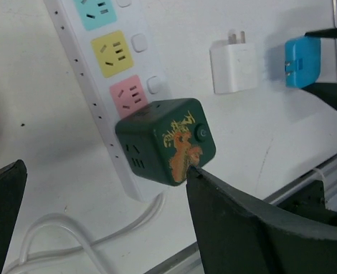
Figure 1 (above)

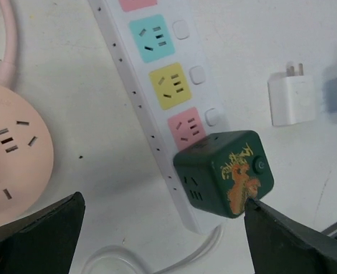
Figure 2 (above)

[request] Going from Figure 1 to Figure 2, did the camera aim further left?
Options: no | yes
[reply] yes
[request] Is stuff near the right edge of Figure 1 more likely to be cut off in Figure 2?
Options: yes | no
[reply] yes
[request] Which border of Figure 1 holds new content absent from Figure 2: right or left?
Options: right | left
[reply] right
